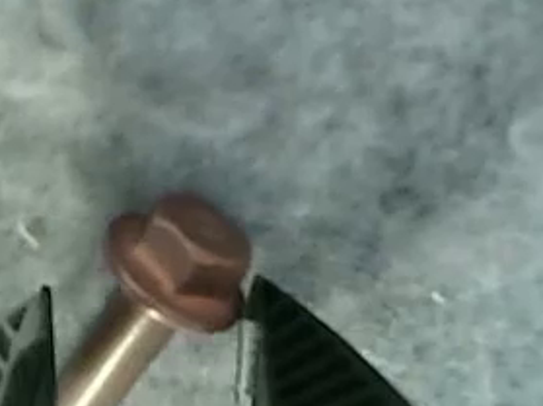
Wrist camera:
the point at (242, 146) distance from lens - 11.3 cm
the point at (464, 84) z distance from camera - 11.4 cm
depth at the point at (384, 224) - 12.0 cm
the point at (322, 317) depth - 12.5 cm
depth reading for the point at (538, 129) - 11.9 cm
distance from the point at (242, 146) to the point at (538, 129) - 3.8 cm
